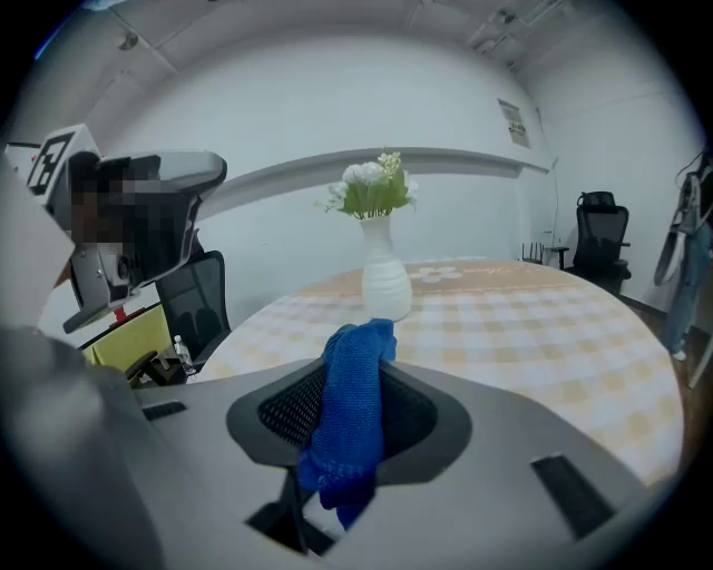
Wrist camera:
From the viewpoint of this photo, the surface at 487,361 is 7 inches away.
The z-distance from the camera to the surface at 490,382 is 6 inches.
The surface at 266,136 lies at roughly 32 inches from the camera.
